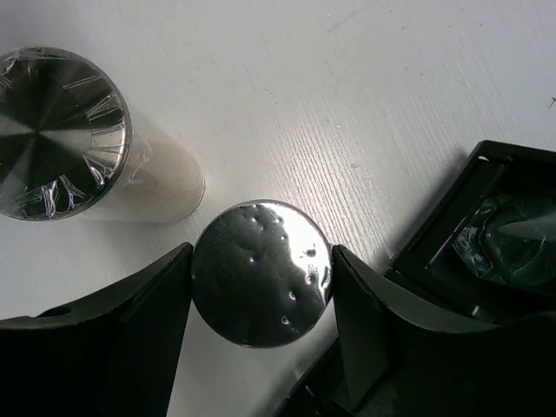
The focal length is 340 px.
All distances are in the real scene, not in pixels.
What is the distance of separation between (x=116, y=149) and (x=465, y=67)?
11.39 inches

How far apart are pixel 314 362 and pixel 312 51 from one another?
9.89 inches

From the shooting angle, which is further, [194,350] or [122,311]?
[194,350]

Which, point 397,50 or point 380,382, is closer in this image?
point 380,382

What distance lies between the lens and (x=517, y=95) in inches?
11.25

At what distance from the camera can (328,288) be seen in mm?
131

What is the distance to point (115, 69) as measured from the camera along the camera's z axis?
28.7cm

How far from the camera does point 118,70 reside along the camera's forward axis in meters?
0.287

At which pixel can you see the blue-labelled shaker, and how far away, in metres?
(261, 252), 0.129 metres

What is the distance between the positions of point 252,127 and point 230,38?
80 mm

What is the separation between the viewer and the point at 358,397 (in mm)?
100

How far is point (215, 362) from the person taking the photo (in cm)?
27.6

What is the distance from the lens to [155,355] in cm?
10.1

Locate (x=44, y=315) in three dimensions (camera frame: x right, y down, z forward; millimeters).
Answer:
(-51, 22, 73)

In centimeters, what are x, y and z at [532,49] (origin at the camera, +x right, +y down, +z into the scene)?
(21.8, -14.0, 28.8)

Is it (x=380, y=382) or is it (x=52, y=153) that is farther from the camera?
(x=52, y=153)

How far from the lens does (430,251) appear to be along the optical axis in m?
0.238
